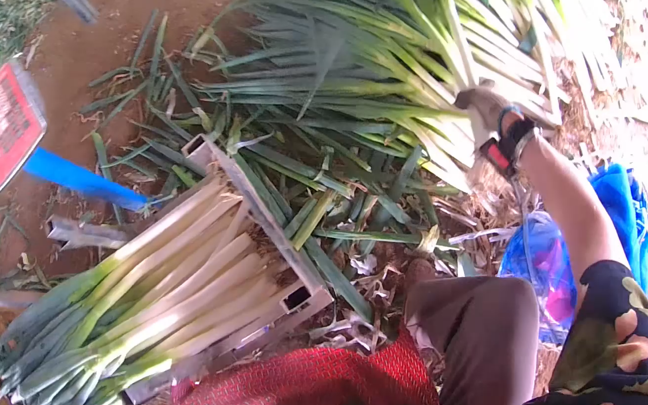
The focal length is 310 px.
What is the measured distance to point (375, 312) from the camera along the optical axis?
0.77 meters

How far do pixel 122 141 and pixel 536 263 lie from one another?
4.381 ft

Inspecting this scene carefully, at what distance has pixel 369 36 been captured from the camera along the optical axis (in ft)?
2.14

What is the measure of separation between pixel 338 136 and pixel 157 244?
1.848ft

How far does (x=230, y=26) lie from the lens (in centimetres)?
100.3

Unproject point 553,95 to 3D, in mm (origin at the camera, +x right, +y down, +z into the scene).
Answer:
(534, -225, 520)

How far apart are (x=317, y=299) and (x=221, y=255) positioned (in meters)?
0.19

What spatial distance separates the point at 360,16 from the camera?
2.127 ft

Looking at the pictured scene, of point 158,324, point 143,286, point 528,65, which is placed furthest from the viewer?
point 528,65

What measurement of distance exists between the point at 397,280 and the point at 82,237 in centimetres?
73.5

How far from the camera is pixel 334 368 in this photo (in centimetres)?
56.6

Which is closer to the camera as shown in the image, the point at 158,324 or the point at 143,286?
the point at 158,324

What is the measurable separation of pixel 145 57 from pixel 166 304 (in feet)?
3.63

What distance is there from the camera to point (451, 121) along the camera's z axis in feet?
2.23

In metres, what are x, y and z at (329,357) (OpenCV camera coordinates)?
(0.014, 0.328, 0.583)

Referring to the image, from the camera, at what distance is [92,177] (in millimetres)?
577

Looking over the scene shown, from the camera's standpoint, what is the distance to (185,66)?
1.00 metres

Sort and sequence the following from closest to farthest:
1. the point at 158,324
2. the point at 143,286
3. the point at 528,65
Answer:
1. the point at 158,324
2. the point at 143,286
3. the point at 528,65

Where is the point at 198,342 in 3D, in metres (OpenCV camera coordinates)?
(-0.218, 0.258, 0.475)

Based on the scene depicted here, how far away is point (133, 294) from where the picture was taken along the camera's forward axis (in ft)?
1.57

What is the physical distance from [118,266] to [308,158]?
567mm

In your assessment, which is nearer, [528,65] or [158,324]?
[158,324]
